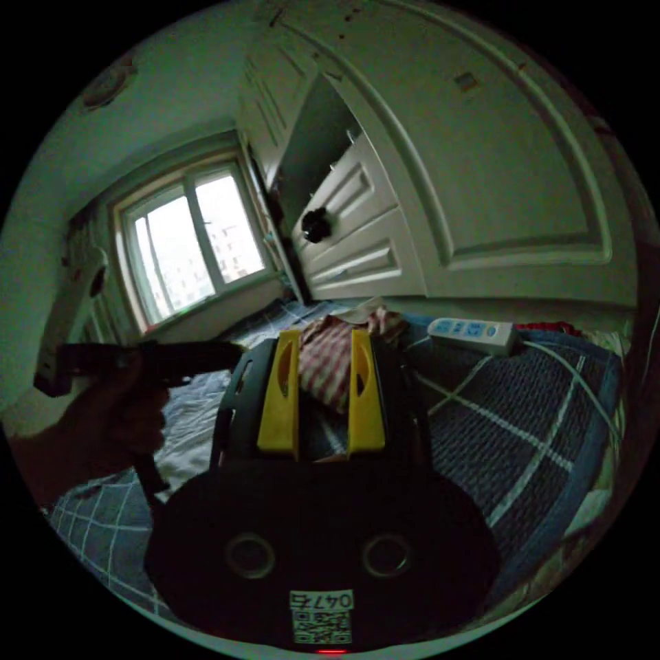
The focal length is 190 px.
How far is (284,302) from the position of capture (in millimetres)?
1914

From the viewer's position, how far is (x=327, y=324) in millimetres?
501

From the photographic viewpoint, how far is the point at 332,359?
0.401 metres

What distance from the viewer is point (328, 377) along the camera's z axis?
0.377 m

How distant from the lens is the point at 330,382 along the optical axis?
1.207 ft

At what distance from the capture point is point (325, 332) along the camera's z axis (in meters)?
0.483
